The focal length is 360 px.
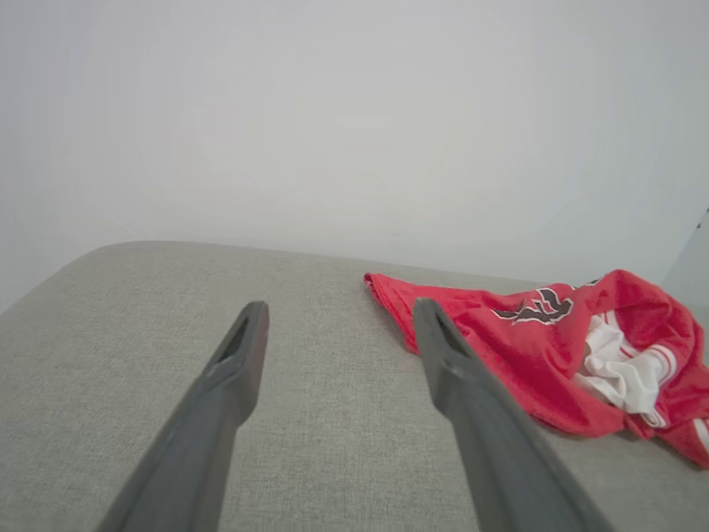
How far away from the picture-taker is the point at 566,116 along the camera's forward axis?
56.3cm

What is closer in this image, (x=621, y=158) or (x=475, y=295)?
(x=475, y=295)

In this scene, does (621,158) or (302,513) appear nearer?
(302,513)

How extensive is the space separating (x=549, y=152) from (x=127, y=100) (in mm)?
651

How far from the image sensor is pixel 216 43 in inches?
18.27

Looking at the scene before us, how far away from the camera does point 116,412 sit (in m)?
0.250

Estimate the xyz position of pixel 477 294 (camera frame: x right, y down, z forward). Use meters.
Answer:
(0.138, 0.032, 0.415)

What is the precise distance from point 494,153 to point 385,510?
1.745 feet

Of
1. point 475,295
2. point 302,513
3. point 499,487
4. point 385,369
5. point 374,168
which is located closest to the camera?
point 499,487

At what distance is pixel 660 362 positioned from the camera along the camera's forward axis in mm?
275

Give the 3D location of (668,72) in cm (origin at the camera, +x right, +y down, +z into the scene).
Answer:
(48.9, -30.2, 54.4)

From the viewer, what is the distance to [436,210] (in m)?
0.624

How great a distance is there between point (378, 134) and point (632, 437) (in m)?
0.464

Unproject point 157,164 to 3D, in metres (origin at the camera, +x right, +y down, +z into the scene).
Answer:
(-0.302, -0.156, 0.538)

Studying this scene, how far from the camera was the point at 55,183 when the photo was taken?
0.533 m

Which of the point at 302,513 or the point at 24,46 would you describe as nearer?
the point at 302,513

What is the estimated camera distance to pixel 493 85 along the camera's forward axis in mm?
529

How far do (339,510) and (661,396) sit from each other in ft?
0.874

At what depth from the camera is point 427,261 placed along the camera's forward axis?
674 mm

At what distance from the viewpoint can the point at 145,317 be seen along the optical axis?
33.9 centimetres

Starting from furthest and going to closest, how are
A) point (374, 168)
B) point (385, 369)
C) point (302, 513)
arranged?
point (374, 168), point (385, 369), point (302, 513)

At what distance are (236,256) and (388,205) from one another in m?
0.272

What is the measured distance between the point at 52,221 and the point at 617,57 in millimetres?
922
